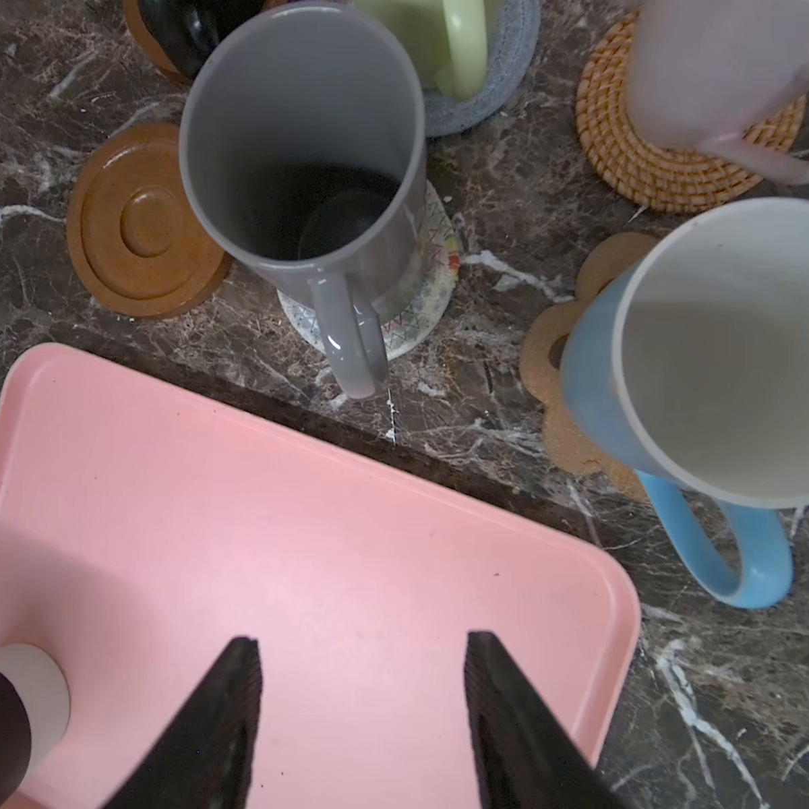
**Give me the side offset to the orange rattan round at (x=620, y=161), measured from the fingertips. (in centimetres)**
13.2 cm right, more or less.

**How far is the orange rattan round at (x=620, y=161) beyond where the jaws currently end, along the gripper axis? (in centimetres)**
20.2 cm.

**Please state the horizontal and vertical adjustment that aligns the gripper's axis with the whitish woven round at (x=425, y=309). (in centimetres)**
3.2 cm right and 2.0 cm up in the gripper frame.

**Where does the pale pink mug at (x=733, y=77) sit laterally compared with the fingertips? (in centimetres)**
My estimate is 13.5 cm right.

**How far ahead of the fingertips is the whitish woven round at (x=425, y=309), measured along the gripper's pointing direction? (in centimetres)**
18.1 cm in the pointing direction.

**Robot, how far forward along the gripper's axis is the pale pink mug at (x=733, y=77) from your fingertips? (in centimetres)**
The pale pink mug at (x=733, y=77) is 13.8 cm ahead.

